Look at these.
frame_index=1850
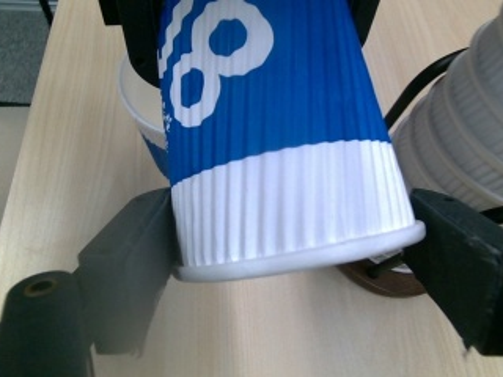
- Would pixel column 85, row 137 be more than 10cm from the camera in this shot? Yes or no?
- Yes.
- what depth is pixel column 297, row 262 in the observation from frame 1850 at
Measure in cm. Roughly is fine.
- 7cm.
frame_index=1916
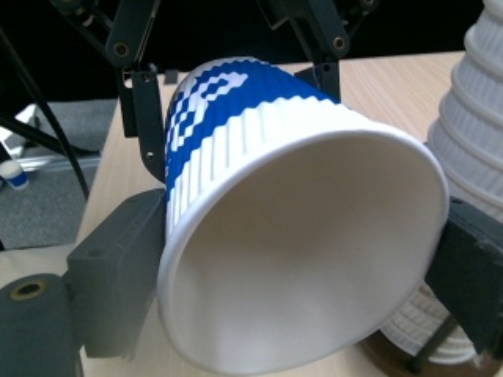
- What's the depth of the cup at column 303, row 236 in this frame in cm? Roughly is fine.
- 11cm.
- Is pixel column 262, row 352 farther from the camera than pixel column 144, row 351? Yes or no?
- No.
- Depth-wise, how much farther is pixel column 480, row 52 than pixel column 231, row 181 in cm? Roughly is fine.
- 6cm.
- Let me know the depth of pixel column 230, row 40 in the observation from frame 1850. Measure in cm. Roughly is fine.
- 8cm.
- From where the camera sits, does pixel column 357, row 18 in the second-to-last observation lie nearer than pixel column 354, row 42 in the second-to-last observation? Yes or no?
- No.
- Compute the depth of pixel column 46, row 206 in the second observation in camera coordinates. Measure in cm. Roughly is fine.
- 130cm.
